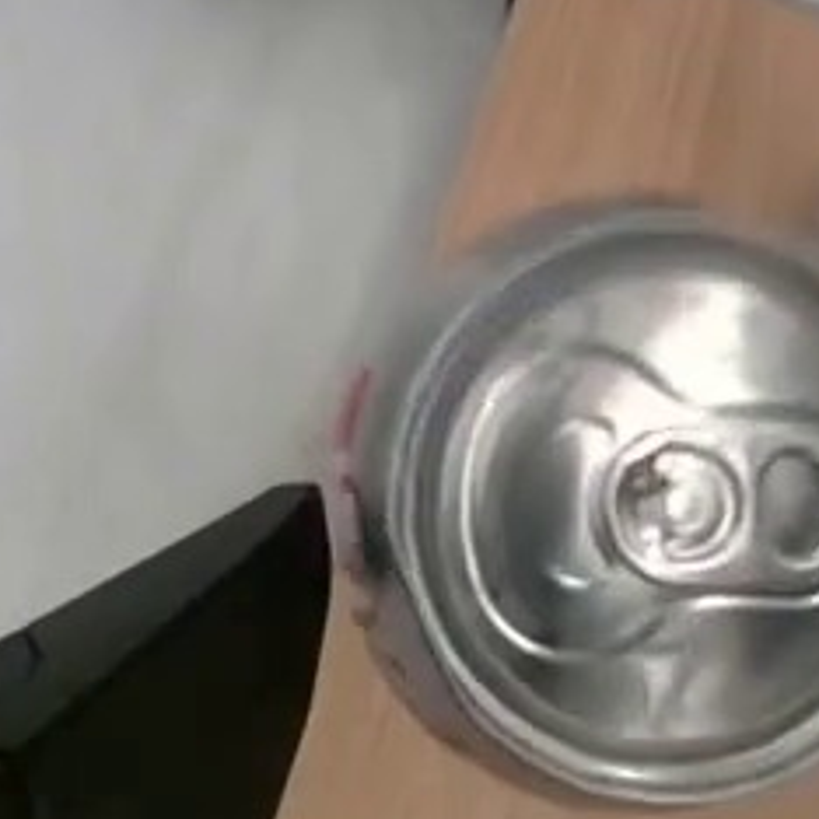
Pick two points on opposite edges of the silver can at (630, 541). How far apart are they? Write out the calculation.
True size ~ 5.4 cm
Edges: (550, 785), (733, 234)
Apparent size = sqrt((733 - 550)**2 + (785 - 234)**2) = 581 px
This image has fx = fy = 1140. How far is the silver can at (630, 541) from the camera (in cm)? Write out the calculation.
Depth = focal length * true size / apparent size = 1140 * 5.4 / 581 = 10.6 cm
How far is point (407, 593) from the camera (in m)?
0.102
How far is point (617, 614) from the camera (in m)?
0.103
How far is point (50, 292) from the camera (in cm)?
25.5
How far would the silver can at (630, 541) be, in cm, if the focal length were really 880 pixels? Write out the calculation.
Depth = focal length * true size / apparent size = 880 * 5.4 / 581 = 8.2 cm
